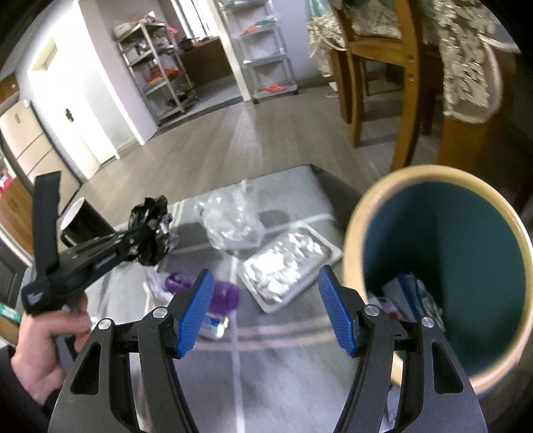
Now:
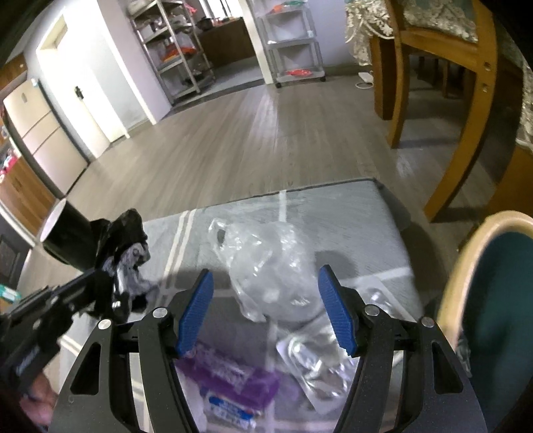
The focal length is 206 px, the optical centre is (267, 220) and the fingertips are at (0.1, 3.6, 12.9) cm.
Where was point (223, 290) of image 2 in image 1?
[203, 244]
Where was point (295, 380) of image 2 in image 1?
[250, 293]
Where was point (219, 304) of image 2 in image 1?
[200, 254]
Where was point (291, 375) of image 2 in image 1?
[247, 289]
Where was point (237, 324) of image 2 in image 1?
[212, 262]
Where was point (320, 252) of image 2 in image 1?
[266, 211]
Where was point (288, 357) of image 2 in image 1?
[244, 276]
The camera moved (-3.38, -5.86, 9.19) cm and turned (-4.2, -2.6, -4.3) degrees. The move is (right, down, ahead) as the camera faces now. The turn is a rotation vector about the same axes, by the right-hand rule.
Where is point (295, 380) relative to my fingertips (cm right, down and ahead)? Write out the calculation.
In image 1: (250, 293)
Lens distortion: too large to triangulate
Depth: about 11.5 cm
Right of the camera: about 2.1 cm
Down from the camera: about 11.7 cm
From the fingertips = (right, down, depth) - fingertips = (2.1, 11.7, 11.5) - (0.1, 3.6, 12.9) = (2.0, 8.1, -1.4) cm
Between the fingers? no
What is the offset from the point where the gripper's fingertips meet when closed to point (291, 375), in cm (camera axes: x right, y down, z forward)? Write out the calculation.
In image 1: (247, 289)
Lens distortion: too large to triangulate
Depth: about 11.9 cm
Right of the camera: about 1.8 cm
Down from the camera: about 11.4 cm
From the fingertips = (right, down, depth) - fingertips = (1.8, 11.4, 11.9) - (0.1, 3.6, 12.9) = (1.7, 7.8, -1.0) cm
Between the fingers? no
